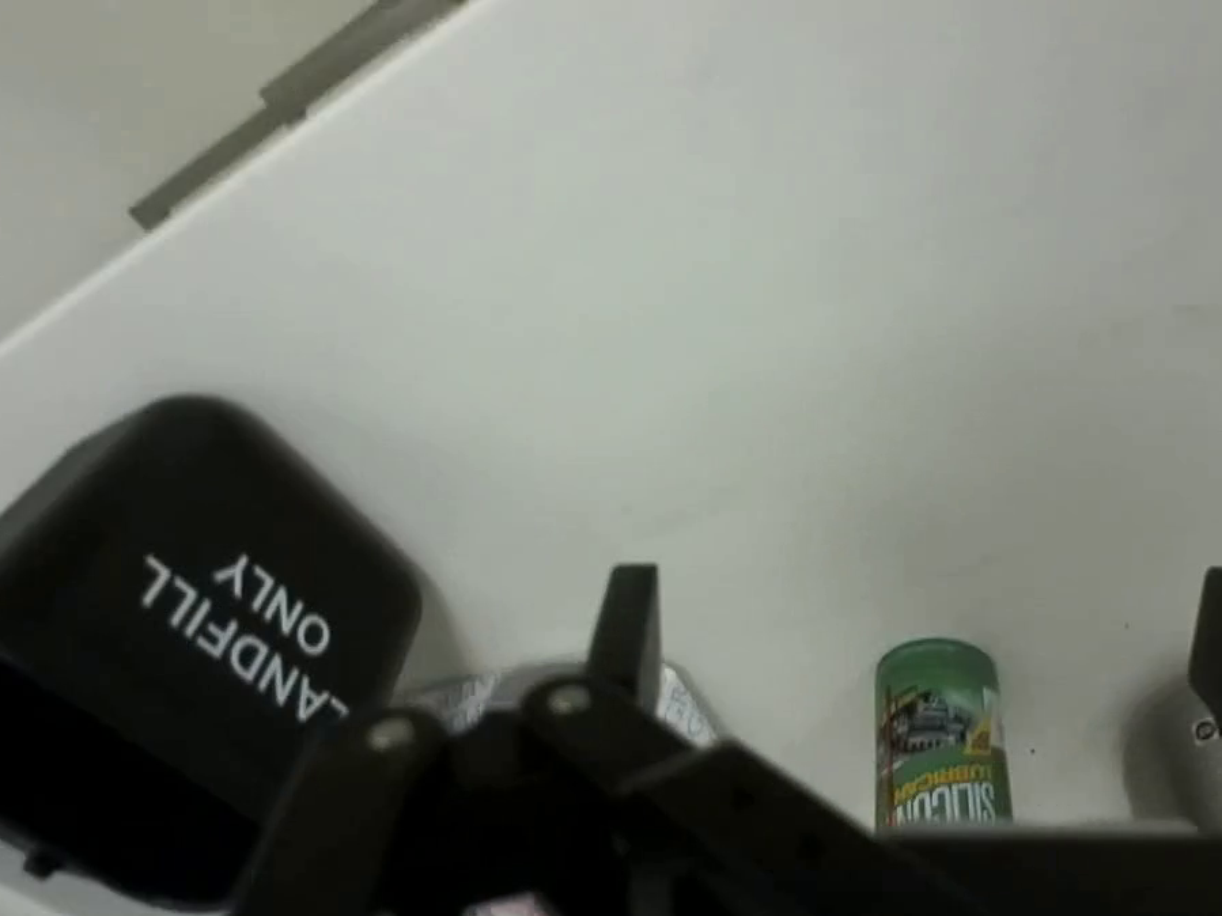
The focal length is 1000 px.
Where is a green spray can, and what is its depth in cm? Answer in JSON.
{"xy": [938, 695], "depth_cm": 50.5}
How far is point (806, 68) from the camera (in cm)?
33.6
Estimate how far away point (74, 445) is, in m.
0.479
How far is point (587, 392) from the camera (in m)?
0.437
